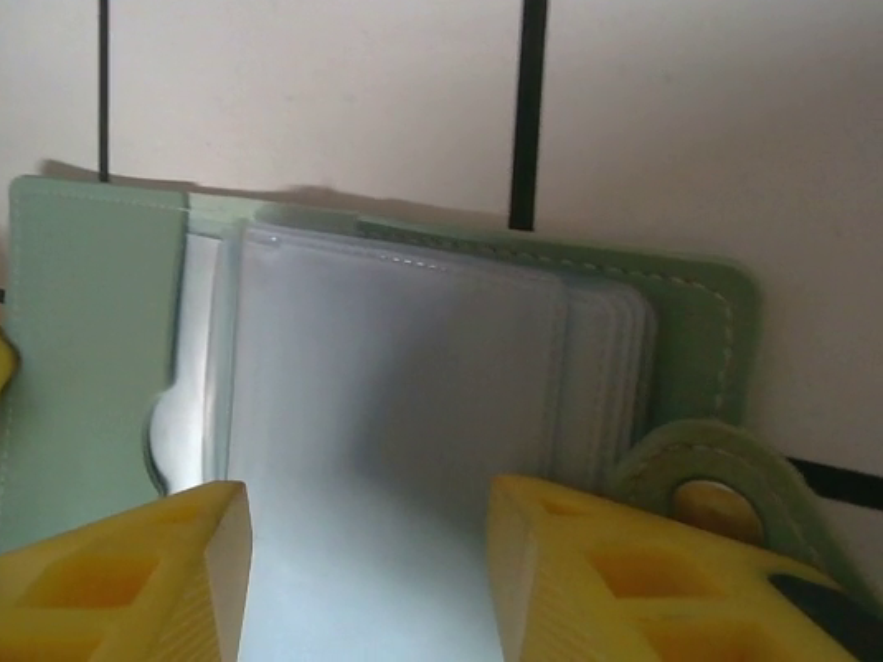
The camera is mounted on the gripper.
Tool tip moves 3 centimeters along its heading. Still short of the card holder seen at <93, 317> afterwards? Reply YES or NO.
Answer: YES
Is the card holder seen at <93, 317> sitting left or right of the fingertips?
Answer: Should be left.
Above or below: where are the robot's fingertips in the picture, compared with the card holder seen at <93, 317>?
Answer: The robot's fingertips appear below the card holder seen at <93, 317> in the picture.
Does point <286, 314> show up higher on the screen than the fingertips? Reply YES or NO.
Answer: YES.
